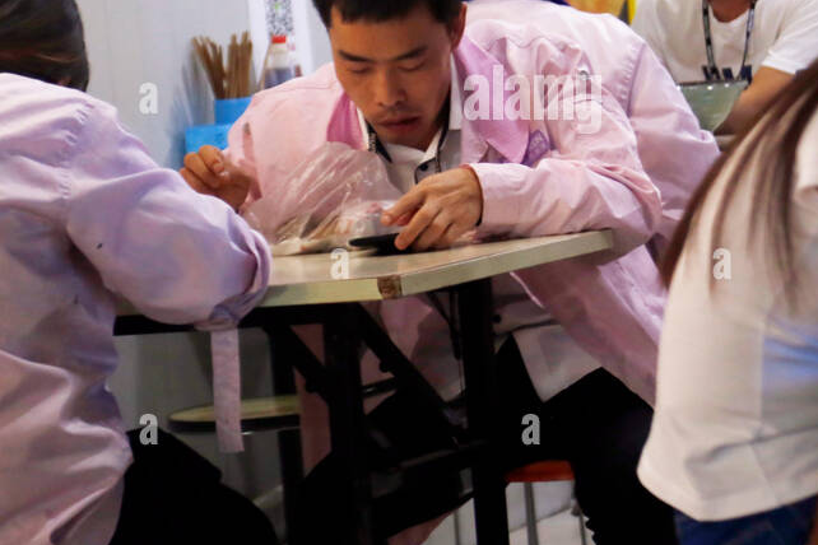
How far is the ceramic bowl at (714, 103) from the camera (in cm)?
384.6
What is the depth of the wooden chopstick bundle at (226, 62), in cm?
404.3
